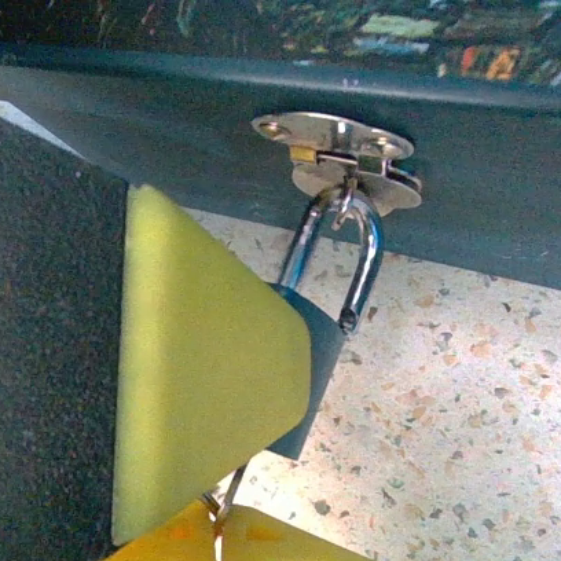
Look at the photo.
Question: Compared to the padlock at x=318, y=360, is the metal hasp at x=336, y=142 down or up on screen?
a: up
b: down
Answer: a

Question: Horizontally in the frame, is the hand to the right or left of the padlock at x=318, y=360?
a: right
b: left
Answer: b

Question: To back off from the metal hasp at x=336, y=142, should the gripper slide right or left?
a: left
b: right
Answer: a

